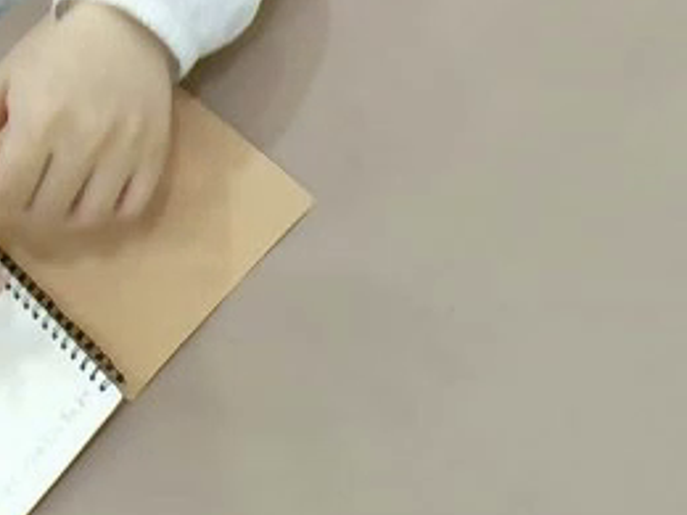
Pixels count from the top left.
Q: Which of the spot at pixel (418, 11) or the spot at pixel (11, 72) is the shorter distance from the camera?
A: Depth-wise, of the spot at pixel (418, 11) and the spot at pixel (11, 72), the nearer is the spot at pixel (11, 72).
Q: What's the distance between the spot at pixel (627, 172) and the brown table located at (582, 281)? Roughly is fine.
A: A straight line from the spot at pixel (627, 172) to the brown table located at (582, 281) would be 62 mm long.
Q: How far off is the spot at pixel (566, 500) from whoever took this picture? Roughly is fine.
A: In camera coordinates, the spot at pixel (566, 500) has a depth of 431 mm.
